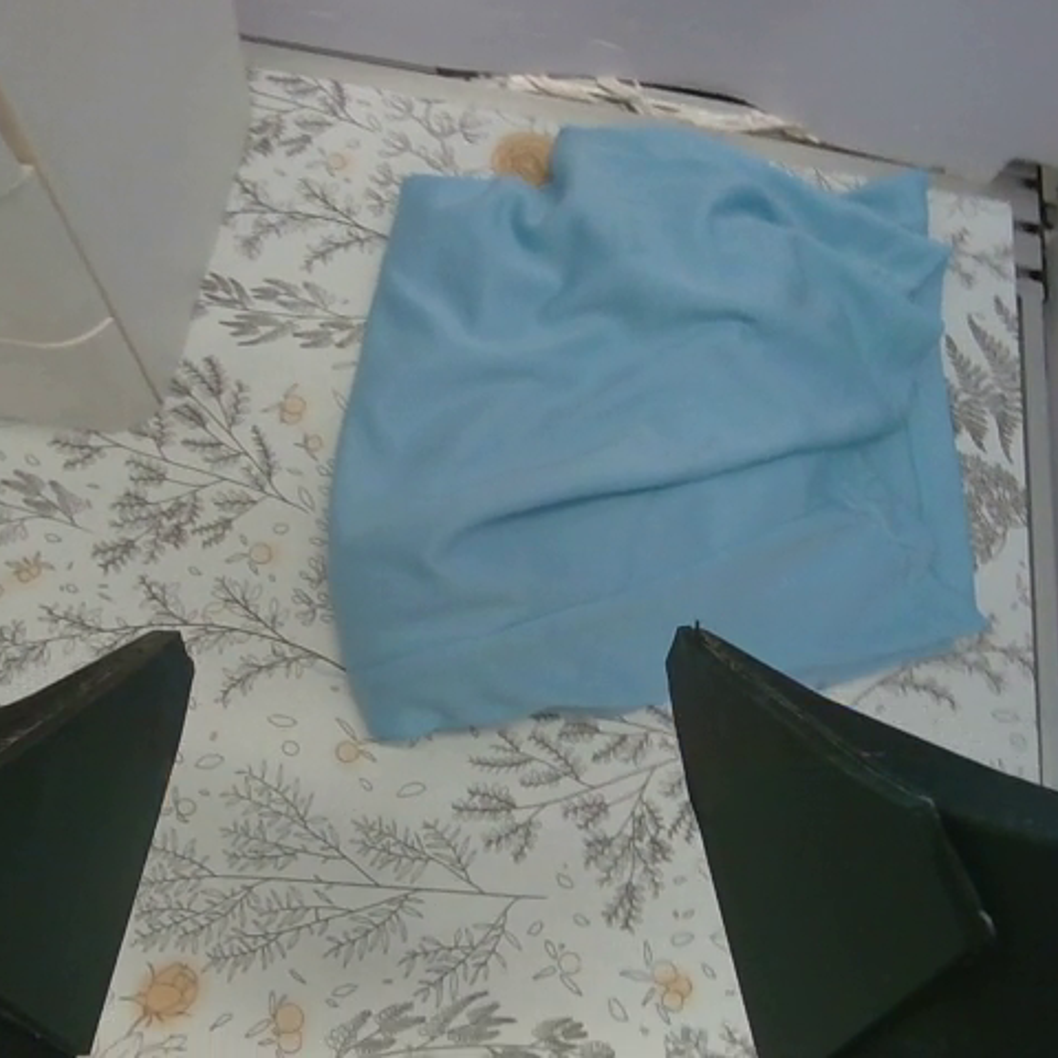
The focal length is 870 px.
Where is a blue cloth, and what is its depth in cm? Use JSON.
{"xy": [646, 408], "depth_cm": 35.2}
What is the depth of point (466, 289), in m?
0.374
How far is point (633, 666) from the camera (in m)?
0.328
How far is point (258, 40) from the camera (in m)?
0.459
